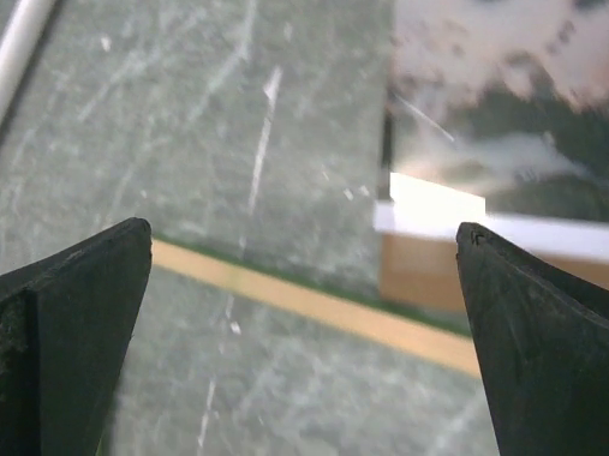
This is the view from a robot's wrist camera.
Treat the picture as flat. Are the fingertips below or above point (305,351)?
Above.
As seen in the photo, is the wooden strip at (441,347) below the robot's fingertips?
Yes.
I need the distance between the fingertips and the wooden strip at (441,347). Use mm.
152 mm.
